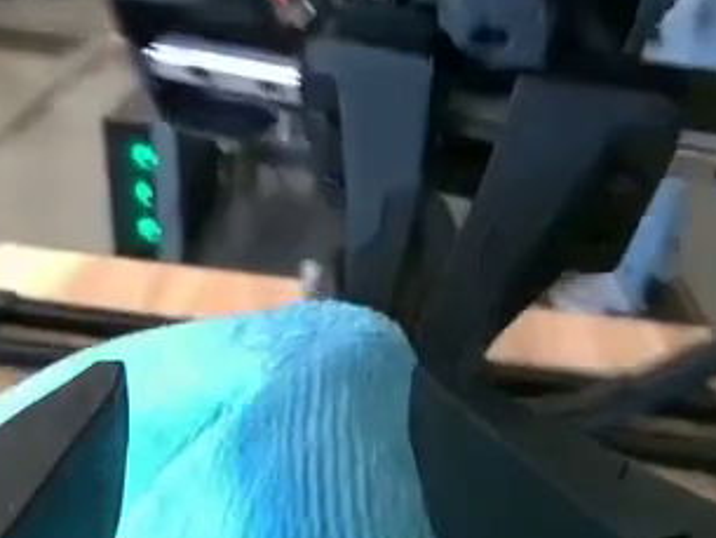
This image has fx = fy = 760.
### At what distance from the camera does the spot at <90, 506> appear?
7.9 cm

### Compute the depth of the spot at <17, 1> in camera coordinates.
505.5 cm

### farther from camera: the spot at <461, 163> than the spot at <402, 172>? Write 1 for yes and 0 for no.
1

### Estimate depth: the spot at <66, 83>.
389.2 cm

